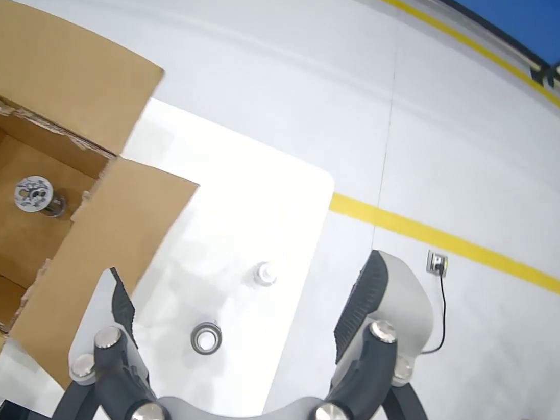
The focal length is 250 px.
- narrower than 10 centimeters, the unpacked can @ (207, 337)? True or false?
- true
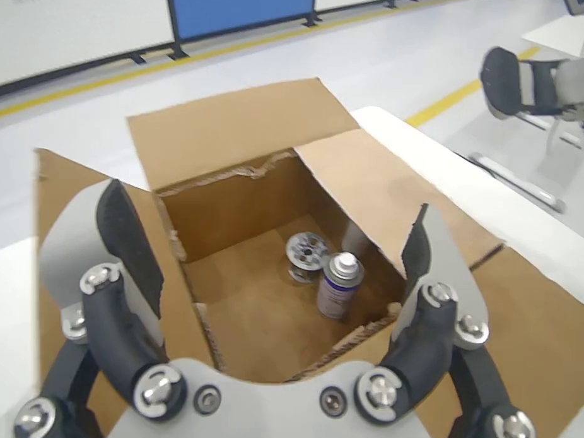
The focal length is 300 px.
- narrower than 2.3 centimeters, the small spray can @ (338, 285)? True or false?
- false
